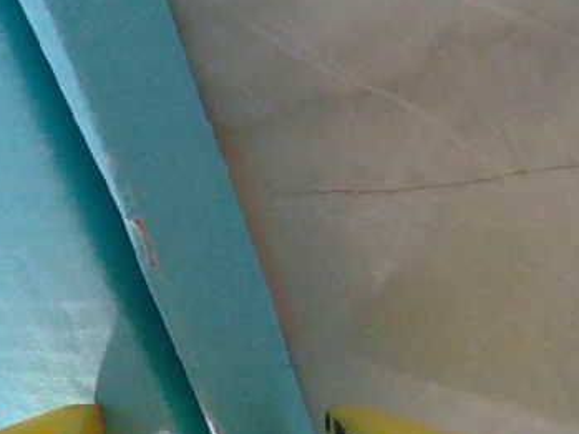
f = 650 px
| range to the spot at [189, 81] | 87 mm |
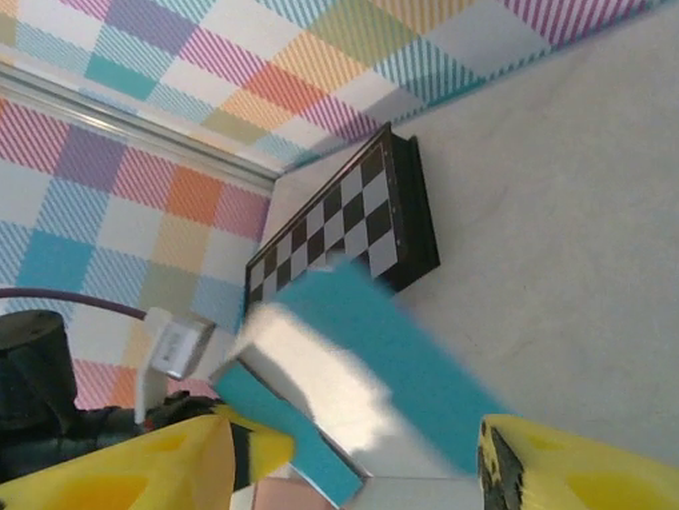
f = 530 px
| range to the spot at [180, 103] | 775 mm |
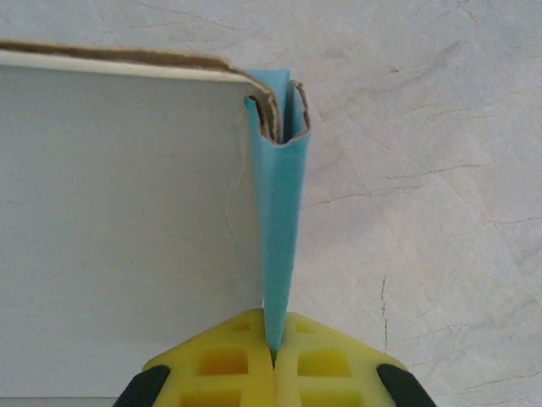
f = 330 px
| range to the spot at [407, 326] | 172 mm |
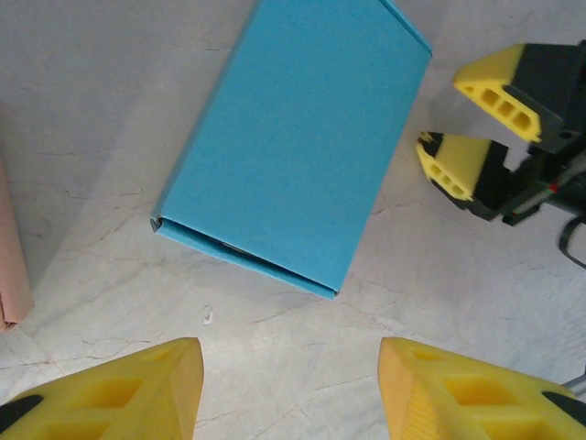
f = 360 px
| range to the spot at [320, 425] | 288 mm |
